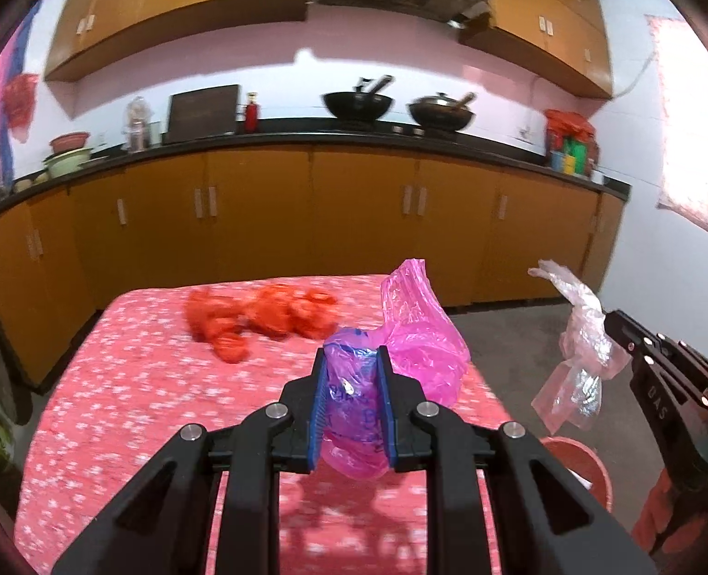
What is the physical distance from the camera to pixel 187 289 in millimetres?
433

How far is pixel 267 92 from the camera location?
45.72 inches

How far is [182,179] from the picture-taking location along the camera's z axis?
82.2 cm

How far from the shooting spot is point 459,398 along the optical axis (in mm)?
273

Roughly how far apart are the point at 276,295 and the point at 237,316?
2.15 inches

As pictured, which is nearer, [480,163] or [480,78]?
[480,163]

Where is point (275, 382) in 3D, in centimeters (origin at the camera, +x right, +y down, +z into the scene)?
(-8.4, 10.1, 28.3)

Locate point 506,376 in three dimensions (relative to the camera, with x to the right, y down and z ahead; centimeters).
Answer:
(58.7, 34.3, 93.9)

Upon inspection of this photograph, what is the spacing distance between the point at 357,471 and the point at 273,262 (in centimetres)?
99.0

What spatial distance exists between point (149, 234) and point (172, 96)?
852 mm

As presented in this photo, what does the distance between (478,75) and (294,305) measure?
5.768 feet

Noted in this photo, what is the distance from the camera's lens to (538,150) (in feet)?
4.83

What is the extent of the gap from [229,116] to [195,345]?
133.4 centimetres

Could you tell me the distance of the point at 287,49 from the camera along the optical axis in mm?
1058

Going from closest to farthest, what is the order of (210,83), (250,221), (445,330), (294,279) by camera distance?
(445,330)
(294,279)
(250,221)
(210,83)

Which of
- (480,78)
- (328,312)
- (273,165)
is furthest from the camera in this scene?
(480,78)

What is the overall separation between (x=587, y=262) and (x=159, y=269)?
7.267 ft

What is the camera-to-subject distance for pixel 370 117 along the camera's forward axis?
3.377 ft

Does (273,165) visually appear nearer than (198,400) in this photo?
No

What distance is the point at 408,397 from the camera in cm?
8.2

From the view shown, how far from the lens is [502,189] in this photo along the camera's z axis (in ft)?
3.33

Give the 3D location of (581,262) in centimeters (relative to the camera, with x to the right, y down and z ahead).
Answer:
(133.2, -14.1, 126.3)

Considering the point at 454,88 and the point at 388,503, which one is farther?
the point at 454,88
